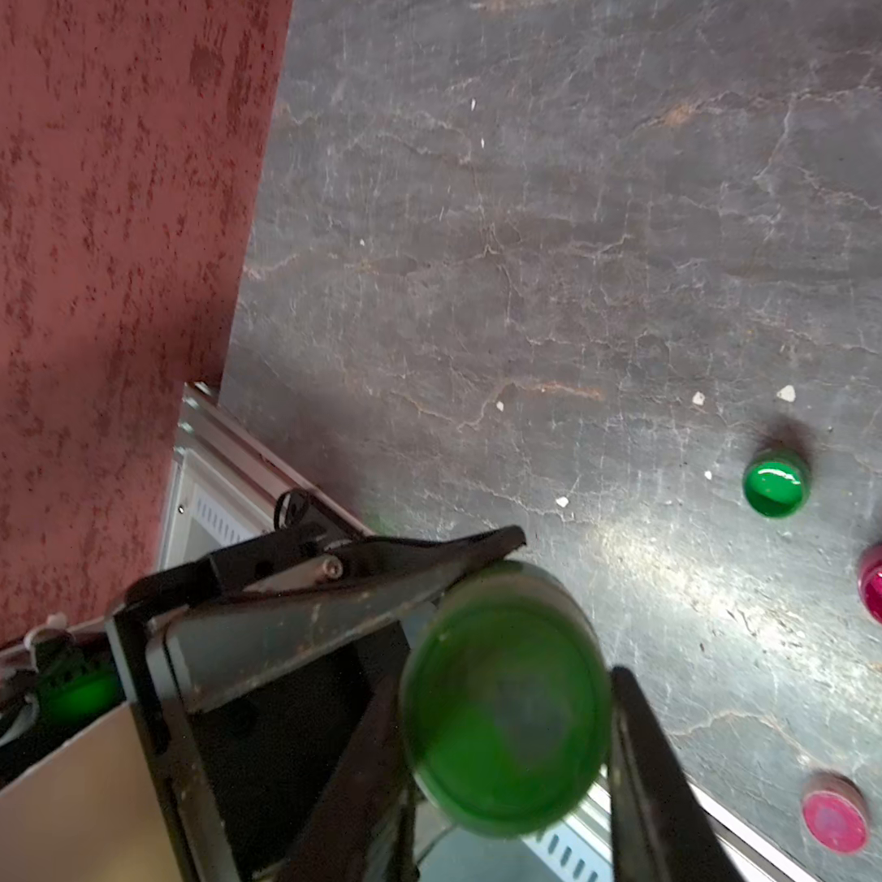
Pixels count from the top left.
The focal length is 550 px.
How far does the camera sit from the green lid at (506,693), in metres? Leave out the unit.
0.082
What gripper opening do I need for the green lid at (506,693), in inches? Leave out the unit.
1.2
